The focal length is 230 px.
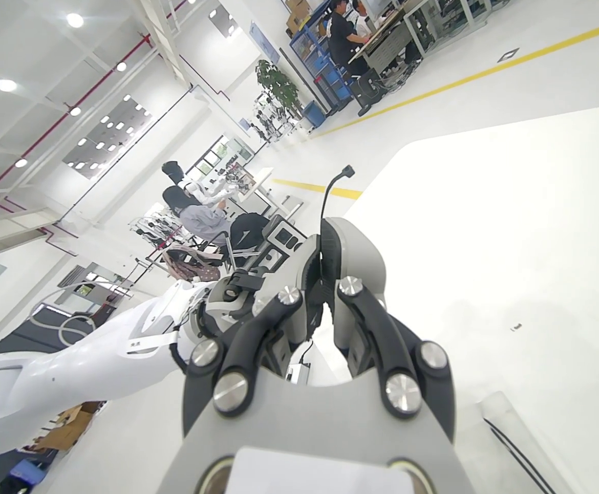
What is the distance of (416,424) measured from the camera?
55mm

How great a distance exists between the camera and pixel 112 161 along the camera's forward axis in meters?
5.634

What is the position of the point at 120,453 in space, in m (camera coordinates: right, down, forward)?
(-1.531, 1.781, 2.283)

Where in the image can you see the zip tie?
(326, 197)

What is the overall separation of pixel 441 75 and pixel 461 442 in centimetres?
340.7

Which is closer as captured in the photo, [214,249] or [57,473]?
[214,249]

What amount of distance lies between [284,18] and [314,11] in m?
0.587

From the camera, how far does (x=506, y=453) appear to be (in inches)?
7.94

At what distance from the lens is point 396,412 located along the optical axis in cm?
5.6

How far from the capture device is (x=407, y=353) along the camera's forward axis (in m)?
0.065

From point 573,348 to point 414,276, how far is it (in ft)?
0.629

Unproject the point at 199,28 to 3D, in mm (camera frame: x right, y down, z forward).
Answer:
(-2187, -4865, 4947)

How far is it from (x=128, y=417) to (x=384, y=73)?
18.681ft

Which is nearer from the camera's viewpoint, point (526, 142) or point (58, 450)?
point (526, 142)

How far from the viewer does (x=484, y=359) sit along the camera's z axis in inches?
9.77

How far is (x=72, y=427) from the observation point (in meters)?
3.428

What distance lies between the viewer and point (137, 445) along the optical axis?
215.1 cm

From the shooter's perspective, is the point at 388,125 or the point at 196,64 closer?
the point at 388,125
